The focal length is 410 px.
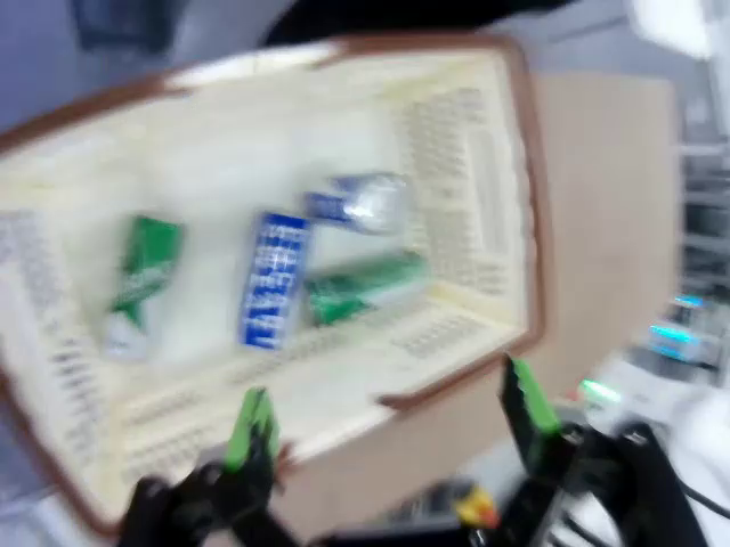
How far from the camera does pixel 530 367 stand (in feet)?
2.190

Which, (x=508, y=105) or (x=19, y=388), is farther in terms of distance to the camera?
(x=508, y=105)

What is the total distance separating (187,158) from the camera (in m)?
0.368

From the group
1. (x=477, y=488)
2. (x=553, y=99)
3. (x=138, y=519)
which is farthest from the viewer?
(x=477, y=488)

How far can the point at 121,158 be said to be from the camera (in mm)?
337

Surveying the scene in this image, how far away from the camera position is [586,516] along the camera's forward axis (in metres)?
1.028

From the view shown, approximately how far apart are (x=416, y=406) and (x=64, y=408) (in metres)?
0.265

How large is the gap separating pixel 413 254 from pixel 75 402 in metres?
0.377

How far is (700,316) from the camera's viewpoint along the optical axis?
2.144 meters

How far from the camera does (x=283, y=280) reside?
0.389 metres

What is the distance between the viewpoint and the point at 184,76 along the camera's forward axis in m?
0.186

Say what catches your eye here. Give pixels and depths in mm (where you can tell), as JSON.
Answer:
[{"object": "blurred blue-and-silver can", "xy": [356, 204]}, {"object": "green can", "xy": [140, 279], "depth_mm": 342}, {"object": "blue can", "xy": [275, 279], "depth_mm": 387}, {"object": "Shopping basket", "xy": [502, 205], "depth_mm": 319}]

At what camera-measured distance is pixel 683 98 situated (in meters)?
2.406

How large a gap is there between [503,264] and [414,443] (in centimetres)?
35.2

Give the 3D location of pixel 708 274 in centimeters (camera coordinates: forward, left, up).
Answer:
(190.3, -209.8, 3.6)

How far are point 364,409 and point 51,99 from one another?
118.9 cm

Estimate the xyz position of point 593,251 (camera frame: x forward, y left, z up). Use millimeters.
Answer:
(692, -426, 54)
